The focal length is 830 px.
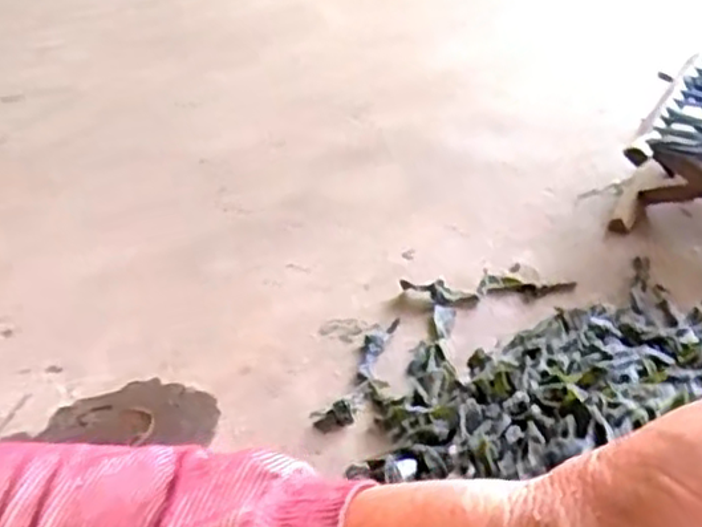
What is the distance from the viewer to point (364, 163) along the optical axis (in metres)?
1.24

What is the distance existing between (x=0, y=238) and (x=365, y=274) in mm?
486

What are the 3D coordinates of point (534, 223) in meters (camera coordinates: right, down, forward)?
(0.242, -0.053, 1.090)

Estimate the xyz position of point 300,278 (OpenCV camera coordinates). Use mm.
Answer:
(-62, 18, 1043)

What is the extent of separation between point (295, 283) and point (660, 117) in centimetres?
49.1

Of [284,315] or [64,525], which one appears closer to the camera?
[64,525]

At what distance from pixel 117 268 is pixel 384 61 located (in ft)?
2.24

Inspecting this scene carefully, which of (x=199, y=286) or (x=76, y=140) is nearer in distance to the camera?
(x=199, y=286)

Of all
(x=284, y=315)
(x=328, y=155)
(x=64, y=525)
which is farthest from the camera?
(x=328, y=155)

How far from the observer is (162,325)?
1.03 m

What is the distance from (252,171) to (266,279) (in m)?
0.33

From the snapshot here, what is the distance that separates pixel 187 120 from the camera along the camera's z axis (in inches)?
54.90

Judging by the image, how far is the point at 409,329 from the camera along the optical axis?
0.96 m

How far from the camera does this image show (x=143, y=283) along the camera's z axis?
106.3cm

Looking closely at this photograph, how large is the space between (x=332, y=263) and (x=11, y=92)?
31.61 inches

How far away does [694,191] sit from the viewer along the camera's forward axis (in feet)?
3.32

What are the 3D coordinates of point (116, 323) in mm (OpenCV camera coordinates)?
(-283, 72, 1038)

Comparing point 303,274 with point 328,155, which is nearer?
point 303,274

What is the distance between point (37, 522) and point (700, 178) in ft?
3.06

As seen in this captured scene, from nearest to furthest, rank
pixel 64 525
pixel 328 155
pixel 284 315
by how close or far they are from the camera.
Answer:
pixel 64 525 → pixel 284 315 → pixel 328 155

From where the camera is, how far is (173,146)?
1.34m

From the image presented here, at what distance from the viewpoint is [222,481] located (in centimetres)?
21.6

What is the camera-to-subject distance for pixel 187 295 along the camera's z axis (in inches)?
40.93
